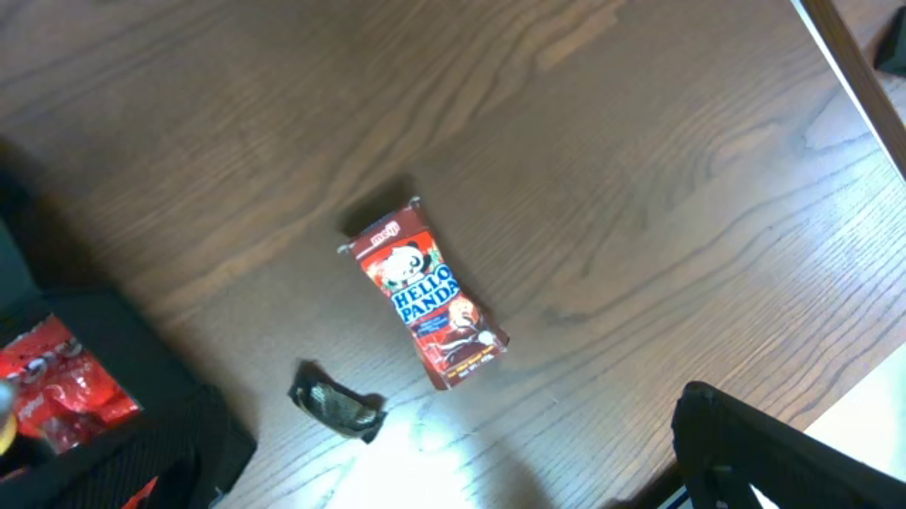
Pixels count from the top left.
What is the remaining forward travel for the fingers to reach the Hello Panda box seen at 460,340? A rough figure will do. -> roughly 231 mm
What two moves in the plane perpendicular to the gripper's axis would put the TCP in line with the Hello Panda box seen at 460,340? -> right 8 mm, down 143 mm
